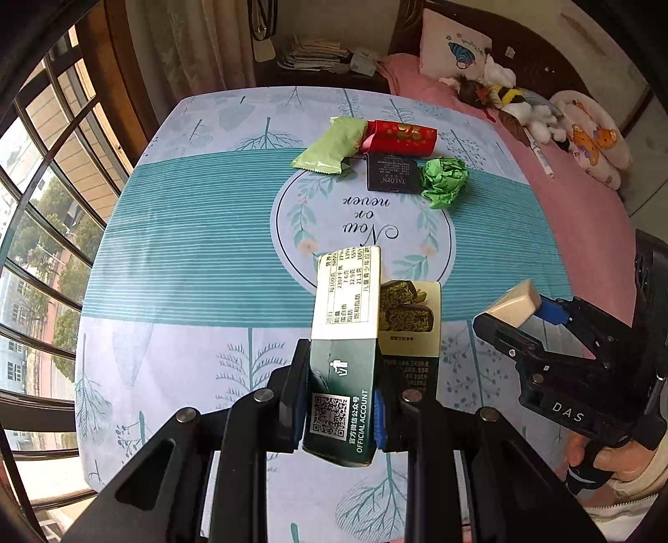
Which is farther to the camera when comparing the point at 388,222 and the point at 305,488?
the point at 388,222

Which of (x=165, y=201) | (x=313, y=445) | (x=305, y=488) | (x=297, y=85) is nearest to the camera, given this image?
(x=313, y=445)

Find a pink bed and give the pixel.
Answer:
[585,209]

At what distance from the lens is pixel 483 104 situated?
2.220 ft

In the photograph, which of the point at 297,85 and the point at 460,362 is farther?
the point at 297,85

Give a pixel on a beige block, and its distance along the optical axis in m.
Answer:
[512, 303], 0.142 m

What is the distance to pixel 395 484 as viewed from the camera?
0.163m

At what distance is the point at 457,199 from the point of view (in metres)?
0.286

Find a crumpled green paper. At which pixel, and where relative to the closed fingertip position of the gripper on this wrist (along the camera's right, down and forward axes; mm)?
(445, 180), offset (126, -149, 119)

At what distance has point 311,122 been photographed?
317 millimetres

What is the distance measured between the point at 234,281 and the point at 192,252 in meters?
0.057

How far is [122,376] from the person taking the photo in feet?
0.556

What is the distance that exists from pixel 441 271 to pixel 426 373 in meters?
0.147

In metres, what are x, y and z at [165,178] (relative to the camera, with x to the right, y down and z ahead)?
(-0.214, -0.133, 0.258)

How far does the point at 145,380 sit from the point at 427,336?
231 mm

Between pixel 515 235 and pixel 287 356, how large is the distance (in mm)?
320

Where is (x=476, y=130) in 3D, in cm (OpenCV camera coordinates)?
(28.1, -29.6, 37.8)

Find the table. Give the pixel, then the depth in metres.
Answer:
[188, 251], 0.224 metres

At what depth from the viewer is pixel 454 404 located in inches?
7.63

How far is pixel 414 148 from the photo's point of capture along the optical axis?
0.284 m

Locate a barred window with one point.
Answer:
(42,209)

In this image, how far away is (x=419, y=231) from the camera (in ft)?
0.850

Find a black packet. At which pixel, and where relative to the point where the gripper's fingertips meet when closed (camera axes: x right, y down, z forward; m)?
[393, 173], offset (0.068, -0.156, 0.134)
